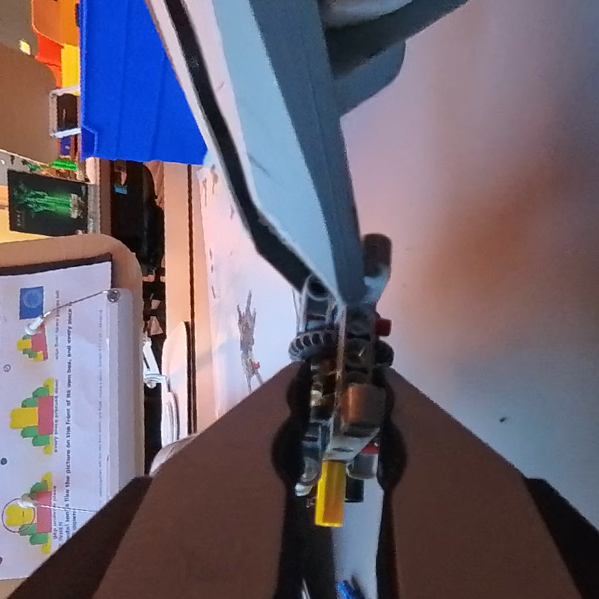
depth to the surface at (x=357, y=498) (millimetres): 143
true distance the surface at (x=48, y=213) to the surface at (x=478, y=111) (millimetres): 2076
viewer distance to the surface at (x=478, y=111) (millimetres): 179
